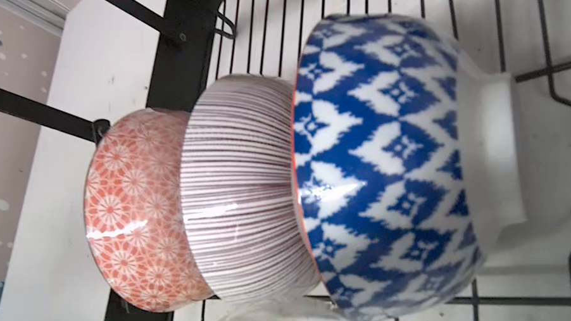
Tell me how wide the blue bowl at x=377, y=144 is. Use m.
0.049 meters
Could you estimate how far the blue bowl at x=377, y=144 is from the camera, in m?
0.123 meters
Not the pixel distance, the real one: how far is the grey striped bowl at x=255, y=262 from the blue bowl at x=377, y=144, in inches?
3.0 inches
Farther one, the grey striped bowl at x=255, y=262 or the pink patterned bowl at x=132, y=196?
the pink patterned bowl
